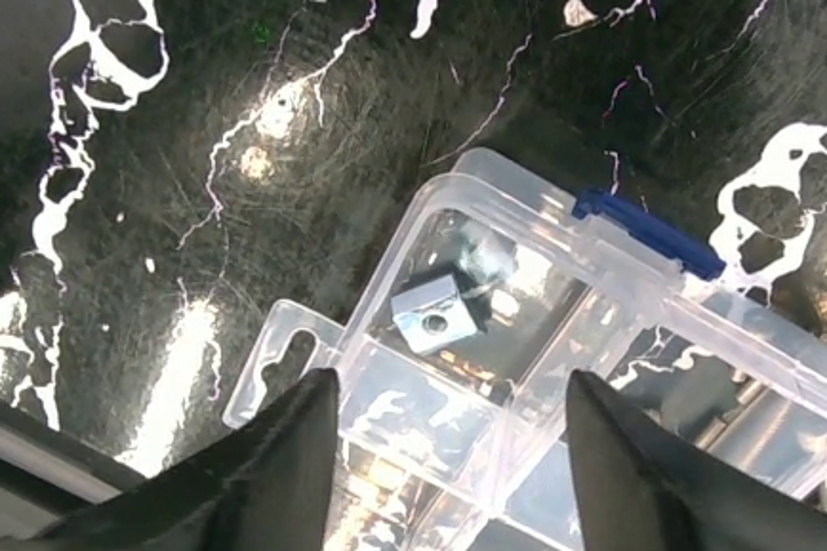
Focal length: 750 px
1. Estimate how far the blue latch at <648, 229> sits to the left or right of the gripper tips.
3.7 centimeters right
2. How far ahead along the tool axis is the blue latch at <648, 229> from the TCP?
approximately 1.6 centimeters
